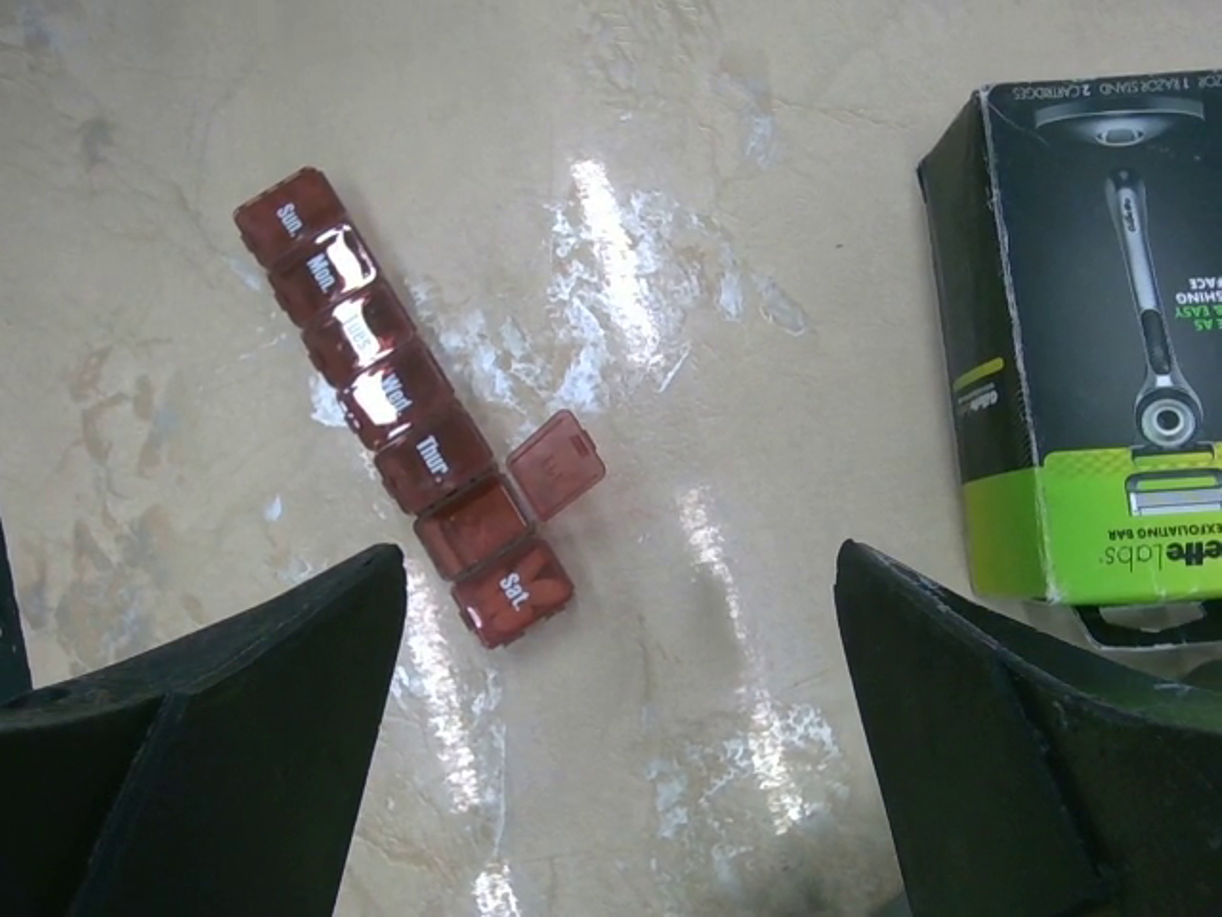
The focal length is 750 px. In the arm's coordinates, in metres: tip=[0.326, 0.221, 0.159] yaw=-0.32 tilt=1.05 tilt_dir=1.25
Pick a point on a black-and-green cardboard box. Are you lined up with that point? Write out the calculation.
Black-and-green cardboard box: pixel (1075, 191)
Going straight down, the gripper lands at: (622, 579)
Error right in the picture ≈ 0.156 m
Error up in the picture ≈ 0.132 m
Picture right, in the arm's axes = (cos(yaw), sin(yaw)) = (cos(-0.32), sin(-0.32)) = (0.949, -0.315)
Picture up, in the arm's axes = (-sin(yaw), cos(yaw)) = (0.315, 0.949)
Move = error right × picture right + error up × picture up = 0.156 × (0.949, -0.315) + 0.132 × (0.315, 0.949) = (0.190, 0.076) m
Target = tip + move = (0.326, 0.221) + (0.190, 0.076) = (0.516, 0.297) m
Distance to move = √(0.190² + 0.076²) = 0.205 m
Lined up (within 0.02 m)? 0.205 ≥ 0.02, so no
